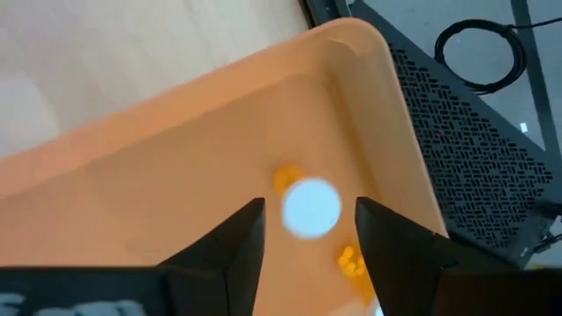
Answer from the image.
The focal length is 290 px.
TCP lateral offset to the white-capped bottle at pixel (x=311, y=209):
right: 0.003 metres
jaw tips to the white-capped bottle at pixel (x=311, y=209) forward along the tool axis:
0.016 metres
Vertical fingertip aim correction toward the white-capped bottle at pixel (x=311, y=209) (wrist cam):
down
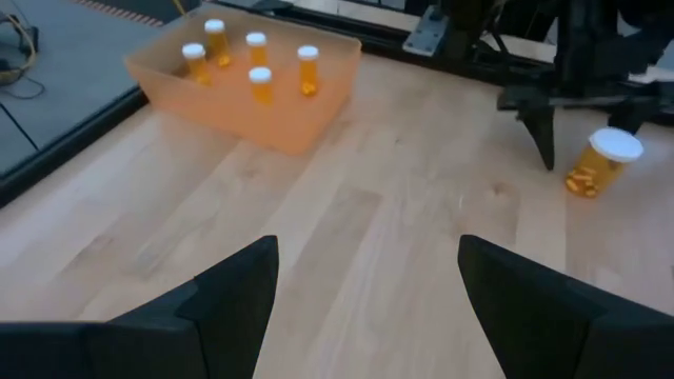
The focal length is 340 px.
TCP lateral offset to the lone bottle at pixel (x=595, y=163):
right: 0.255 metres
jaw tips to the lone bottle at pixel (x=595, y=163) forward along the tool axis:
0.245 metres
